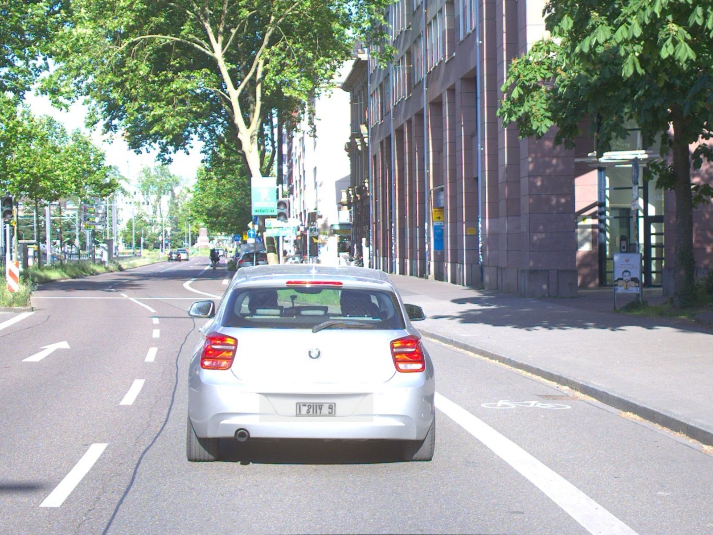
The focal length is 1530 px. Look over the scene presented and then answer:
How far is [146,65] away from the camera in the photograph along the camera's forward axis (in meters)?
62.7

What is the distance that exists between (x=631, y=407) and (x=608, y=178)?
110 feet

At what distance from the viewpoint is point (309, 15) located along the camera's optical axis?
2527 inches

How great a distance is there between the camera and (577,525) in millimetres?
8692

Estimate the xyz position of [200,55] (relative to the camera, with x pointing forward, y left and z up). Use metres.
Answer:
(71.38, 7.27, 9.81)

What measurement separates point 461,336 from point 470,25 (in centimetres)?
3022

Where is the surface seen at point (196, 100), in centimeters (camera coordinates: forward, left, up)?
(7378, 771, 799)

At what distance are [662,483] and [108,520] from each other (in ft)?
12.3

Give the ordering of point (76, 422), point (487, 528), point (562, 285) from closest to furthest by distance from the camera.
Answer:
point (487, 528), point (76, 422), point (562, 285)

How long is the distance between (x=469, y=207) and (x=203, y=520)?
162 ft

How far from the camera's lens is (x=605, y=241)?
48056 millimetres

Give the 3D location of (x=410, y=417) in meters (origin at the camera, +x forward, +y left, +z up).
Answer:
(10.05, -0.36, -0.98)

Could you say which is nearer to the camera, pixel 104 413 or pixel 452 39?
pixel 104 413

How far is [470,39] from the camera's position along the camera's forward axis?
54.6 metres

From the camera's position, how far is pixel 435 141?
226 ft

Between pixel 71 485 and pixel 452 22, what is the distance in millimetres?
53174

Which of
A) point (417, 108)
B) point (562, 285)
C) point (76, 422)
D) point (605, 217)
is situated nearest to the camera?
point (76, 422)

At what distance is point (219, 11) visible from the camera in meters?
63.6

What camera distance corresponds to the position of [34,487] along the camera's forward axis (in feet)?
32.8

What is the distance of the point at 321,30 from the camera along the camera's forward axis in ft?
220

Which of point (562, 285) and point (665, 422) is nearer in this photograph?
point (665, 422)

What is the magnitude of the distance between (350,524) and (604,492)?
172 centimetres
